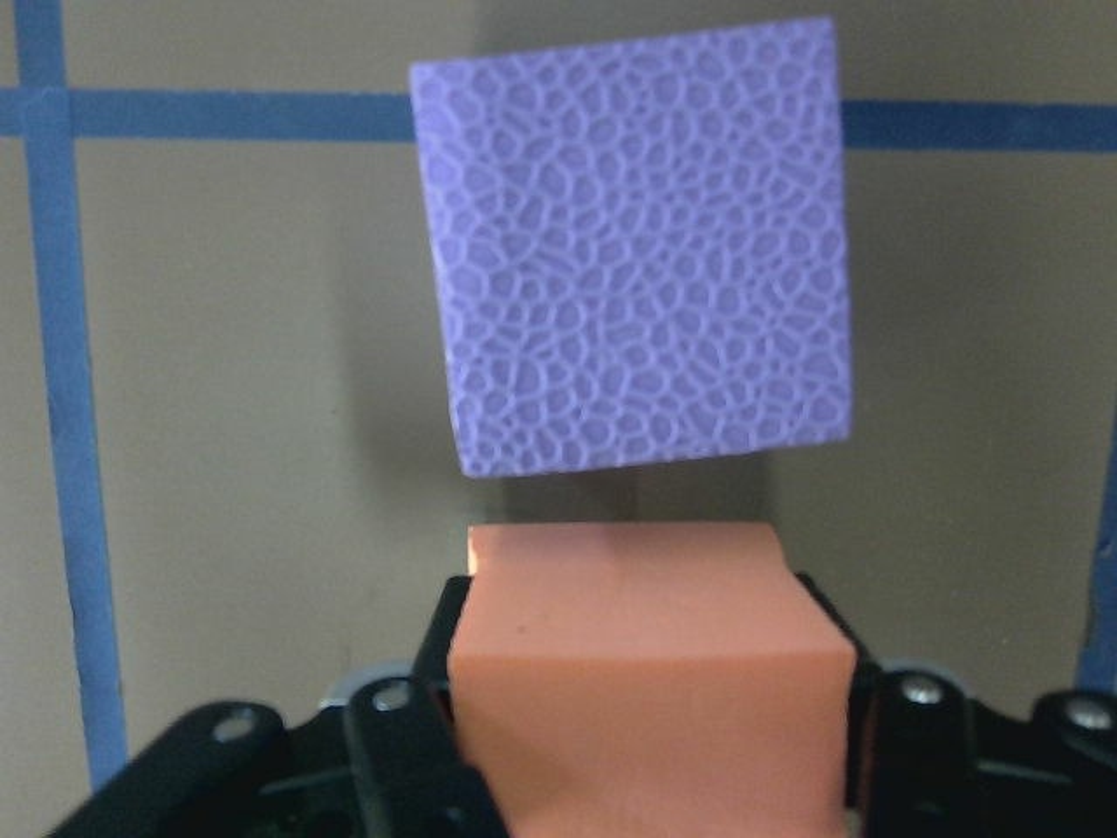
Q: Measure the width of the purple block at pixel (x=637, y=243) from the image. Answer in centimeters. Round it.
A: 6 centimeters.
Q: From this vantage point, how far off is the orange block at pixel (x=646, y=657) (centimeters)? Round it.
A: 11 centimeters.
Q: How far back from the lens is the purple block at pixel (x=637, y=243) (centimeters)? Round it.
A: 11 centimeters.
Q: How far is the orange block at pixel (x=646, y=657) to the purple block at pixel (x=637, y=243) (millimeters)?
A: 57 millimeters.
